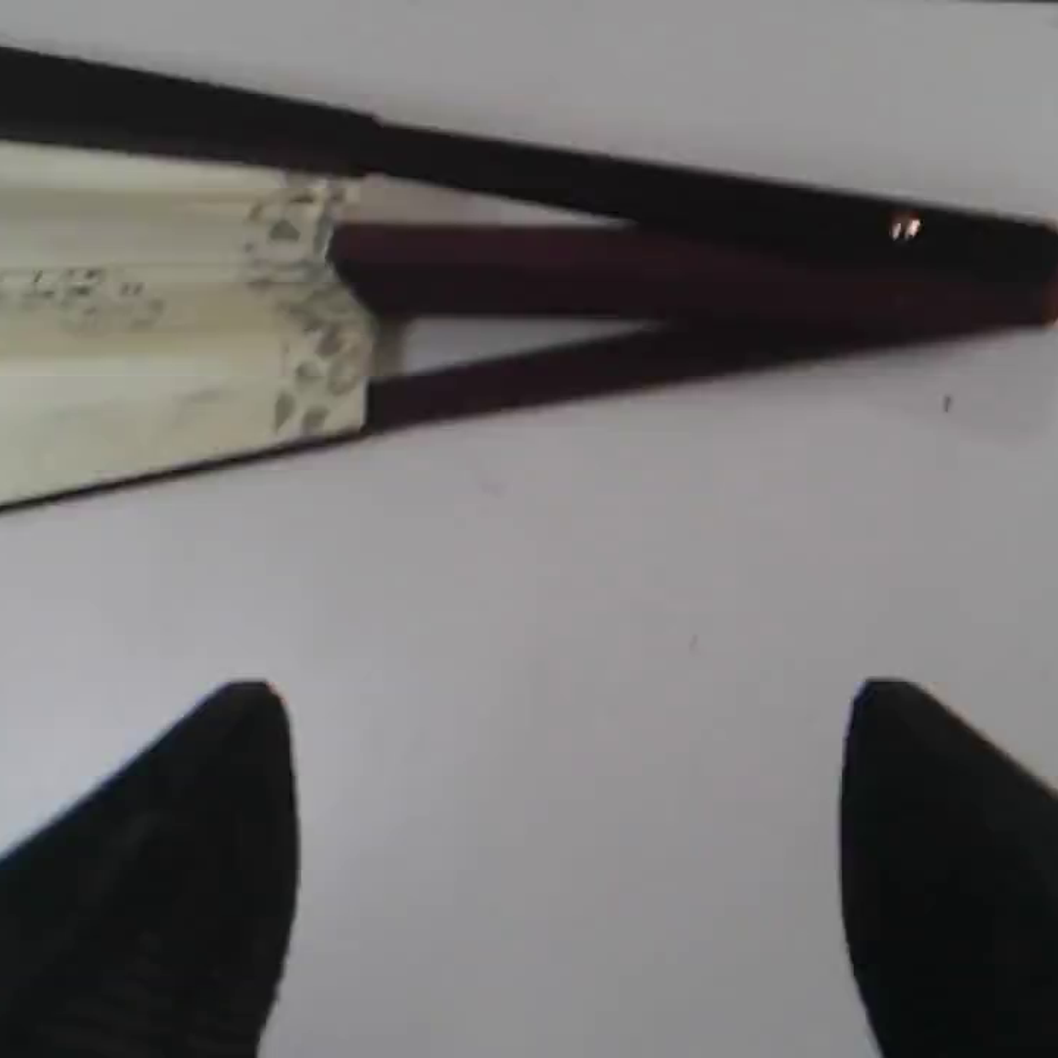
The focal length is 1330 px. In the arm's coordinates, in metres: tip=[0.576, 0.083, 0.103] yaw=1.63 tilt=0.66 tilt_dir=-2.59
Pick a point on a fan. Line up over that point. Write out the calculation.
Fan: pixel (50, 368)
Going straight down, the gripper lands at: (786, 776)
Offset right in the picture ≈ -0.165 m
Offset up in the picture ≈ 0.089 m
Picture right, in the arm's axes = (cos(yaw), sin(yaw)) = (cos(1.63), sin(1.63)) = (-0.059, 0.998)
Picture up, in the arm's axes = (-sin(yaw), cos(yaw)) = (-0.998, -0.059)
Move = offset right × picture right + offset up × picture up = -0.165 × (-0.059, 0.998) + 0.089 × (-0.998, -0.059) = (-0.079, -0.170) m
Goal = tip + move = (0.576, 0.083) + (-0.079, -0.170) = (0.497, -0.087) m
Length of the move = √((-0.079)² + (-0.170)²) = 0.187 m
Lined up before moving (within 0.02 m)? 0.187 ≥ 0.02, so no
